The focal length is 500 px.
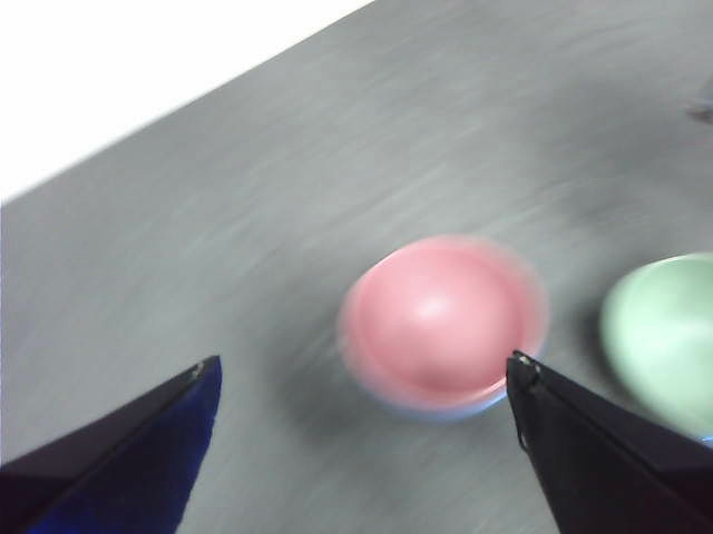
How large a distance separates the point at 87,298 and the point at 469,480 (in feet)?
1.541

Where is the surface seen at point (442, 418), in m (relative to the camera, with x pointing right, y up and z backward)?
(0.068, -0.133, -0.445)

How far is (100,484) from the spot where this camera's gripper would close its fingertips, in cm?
6.7

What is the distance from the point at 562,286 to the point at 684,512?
17.70 inches

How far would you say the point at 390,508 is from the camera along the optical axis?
16.27 inches

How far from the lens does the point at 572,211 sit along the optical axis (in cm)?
54.1

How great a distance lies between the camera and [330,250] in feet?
1.875

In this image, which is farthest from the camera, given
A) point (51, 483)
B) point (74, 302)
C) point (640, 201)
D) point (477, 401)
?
point (74, 302)

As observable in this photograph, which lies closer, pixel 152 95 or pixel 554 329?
pixel 554 329

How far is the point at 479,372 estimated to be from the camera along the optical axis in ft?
1.432

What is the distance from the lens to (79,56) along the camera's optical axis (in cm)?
65.5

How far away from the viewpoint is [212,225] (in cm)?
62.6

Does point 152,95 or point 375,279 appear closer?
point 375,279

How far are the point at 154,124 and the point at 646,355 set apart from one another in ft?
2.340

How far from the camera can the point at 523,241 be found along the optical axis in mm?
532

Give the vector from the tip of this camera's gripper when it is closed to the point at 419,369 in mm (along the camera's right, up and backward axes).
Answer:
(50, -66, -327)

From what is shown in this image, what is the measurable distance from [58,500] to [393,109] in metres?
0.667

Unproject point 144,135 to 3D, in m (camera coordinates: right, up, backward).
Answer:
(-0.329, 0.198, -0.758)

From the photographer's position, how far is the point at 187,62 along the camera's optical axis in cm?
74.0

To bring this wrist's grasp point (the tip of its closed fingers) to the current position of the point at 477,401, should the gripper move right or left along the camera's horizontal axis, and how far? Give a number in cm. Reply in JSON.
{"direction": "right", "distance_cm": 8.3}

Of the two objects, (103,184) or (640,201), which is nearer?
(640,201)

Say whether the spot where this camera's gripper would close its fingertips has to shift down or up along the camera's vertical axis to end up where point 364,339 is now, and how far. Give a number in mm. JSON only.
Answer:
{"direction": "down", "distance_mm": 35}

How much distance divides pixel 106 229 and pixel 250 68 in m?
0.338

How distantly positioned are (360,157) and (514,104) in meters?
0.208

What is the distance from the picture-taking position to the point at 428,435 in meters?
0.439

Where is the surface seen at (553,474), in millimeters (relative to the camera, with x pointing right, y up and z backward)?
(40, -44, -108)

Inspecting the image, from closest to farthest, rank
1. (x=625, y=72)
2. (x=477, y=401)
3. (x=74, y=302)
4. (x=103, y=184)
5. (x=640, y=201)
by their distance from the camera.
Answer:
1. (x=477, y=401)
2. (x=640, y=201)
3. (x=74, y=302)
4. (x=625, y=72)
5. (x=103, y=184)
